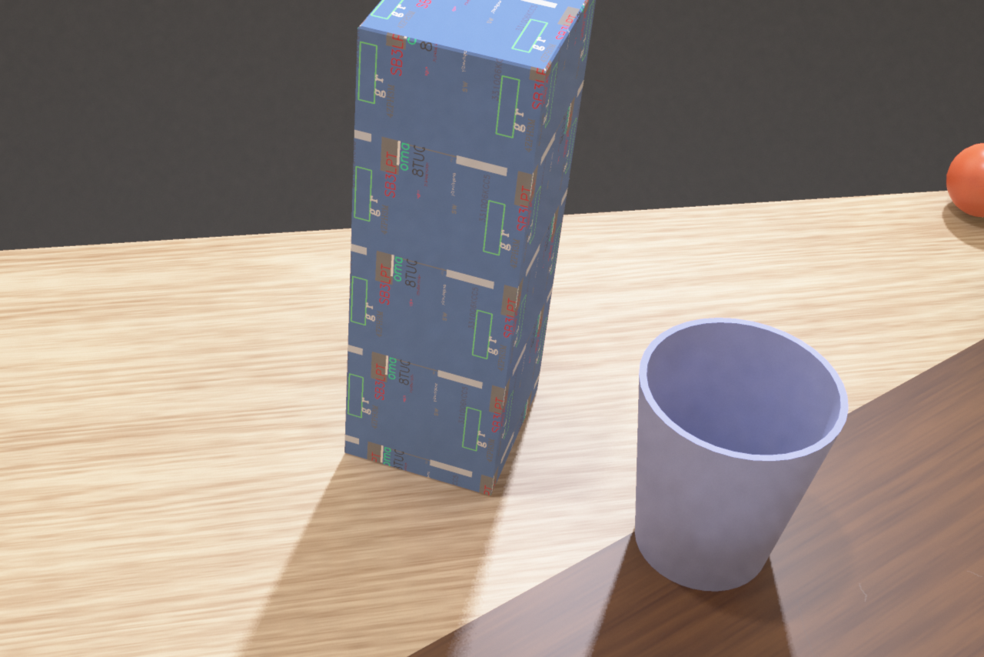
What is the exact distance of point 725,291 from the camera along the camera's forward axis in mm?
752

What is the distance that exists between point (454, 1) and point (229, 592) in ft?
0.822

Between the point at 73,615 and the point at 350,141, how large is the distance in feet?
6.146

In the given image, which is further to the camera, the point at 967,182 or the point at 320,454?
the point at 967,182

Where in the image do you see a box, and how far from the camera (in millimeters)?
(457,225), 538 millimeters

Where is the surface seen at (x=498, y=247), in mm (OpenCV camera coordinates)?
(2, -31, 538)

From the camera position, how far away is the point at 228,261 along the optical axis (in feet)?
2.409

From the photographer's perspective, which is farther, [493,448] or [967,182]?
[967,182]

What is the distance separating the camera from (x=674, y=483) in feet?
1.812

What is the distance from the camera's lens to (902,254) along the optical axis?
79.3 centimetres

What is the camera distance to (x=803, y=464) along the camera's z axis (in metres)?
0.534

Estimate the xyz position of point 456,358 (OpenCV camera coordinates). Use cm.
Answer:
(-1.5, 1.2, 58.0)

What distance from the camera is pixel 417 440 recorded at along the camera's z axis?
24.25 inches

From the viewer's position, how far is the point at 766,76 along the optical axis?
2.675 m

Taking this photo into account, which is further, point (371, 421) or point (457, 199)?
point (371, 421)

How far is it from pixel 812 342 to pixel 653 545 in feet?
0.614

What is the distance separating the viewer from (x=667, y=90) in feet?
8.536

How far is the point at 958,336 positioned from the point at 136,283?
1.400 ft
